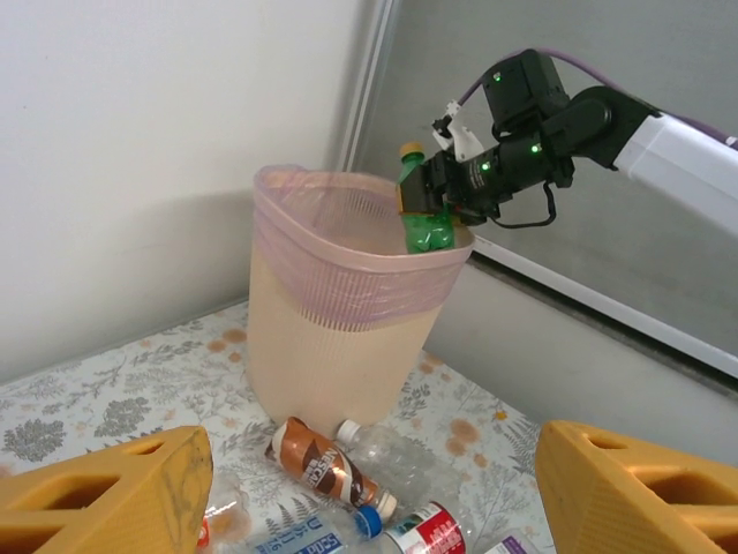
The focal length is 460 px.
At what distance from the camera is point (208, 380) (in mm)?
660

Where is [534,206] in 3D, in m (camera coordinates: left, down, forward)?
(-0.294, -0.122, 0.780)

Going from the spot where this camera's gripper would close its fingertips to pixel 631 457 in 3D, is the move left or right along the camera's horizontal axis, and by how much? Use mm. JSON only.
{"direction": "right", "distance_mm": 41}

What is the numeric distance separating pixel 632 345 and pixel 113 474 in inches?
33.21

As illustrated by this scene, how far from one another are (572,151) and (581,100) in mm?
44

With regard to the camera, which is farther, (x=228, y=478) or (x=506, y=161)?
(x=228, y=478)

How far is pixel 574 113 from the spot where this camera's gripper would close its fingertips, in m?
0.402

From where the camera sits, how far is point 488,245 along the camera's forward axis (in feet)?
2.771

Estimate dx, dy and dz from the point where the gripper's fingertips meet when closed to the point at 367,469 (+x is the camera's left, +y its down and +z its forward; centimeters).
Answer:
(-0.2, 20.8, 48.0)

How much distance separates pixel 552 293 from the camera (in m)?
0.818

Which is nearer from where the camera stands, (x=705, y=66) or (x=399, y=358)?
(x=399, y=358)

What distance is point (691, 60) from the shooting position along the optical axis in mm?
610

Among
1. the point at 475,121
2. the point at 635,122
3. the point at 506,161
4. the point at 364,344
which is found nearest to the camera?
the point at 635,122

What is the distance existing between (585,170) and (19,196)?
783 millimetres

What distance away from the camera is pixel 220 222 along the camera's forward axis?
79.1 centimetres

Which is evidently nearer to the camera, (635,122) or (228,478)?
(635,122)

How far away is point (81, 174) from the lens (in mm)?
568

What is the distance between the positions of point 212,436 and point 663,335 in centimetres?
68.3

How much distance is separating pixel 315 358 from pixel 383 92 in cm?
59.3

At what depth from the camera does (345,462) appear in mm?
532

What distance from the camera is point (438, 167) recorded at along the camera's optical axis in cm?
50.5

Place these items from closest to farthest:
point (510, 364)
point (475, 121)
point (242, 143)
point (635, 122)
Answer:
1. point (635, 122)
2. point (242, 143)
3. point (475, 121)
4. point (510, 364)

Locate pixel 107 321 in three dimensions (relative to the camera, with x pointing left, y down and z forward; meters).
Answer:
(0.398, 0.069, 0.700)

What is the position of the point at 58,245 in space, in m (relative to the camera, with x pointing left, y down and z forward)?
(0.399, -0.042, 0.587)

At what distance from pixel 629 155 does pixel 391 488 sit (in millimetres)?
448

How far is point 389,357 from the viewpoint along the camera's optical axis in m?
0.520

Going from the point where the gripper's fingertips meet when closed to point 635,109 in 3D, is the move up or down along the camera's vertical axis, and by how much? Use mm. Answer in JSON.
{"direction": "up", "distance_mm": 175}
